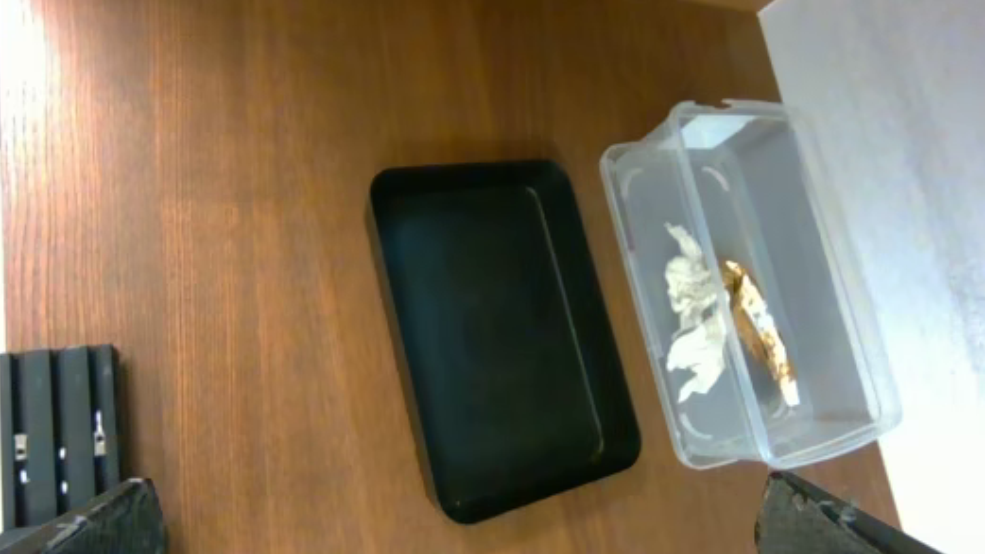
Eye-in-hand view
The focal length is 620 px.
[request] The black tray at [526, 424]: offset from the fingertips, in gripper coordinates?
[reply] Right 4.8 centimetres, down 24.8 centimetres and forward 33.6 centimetres
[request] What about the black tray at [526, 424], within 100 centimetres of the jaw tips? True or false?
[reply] True
